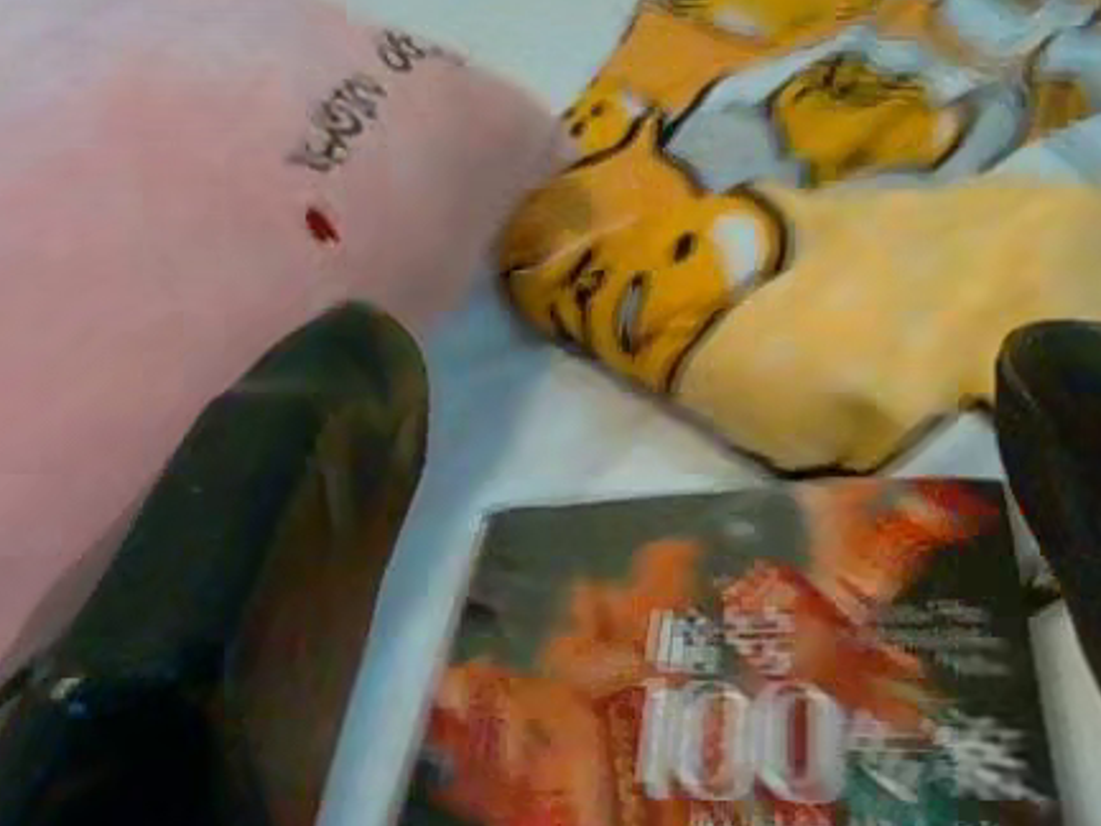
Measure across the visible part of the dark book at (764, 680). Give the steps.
Physical size ≈ 13.1 cm
Edges: (439, 680), (1033, 680)
Apparent size = 1033 − 439 = 594 px
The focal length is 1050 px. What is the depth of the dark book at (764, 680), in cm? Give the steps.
Distance = focal length × physical size / apparent size = 1050 × 13.1 / 594 = 23.2 cm
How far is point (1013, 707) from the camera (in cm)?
20.8
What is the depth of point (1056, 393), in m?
0.093
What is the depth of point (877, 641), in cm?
22.5
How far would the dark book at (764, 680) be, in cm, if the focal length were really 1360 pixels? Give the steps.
Distance = focal length × physical size / apparent size = 1360 × 13.1 / 594 = 30.0 cm
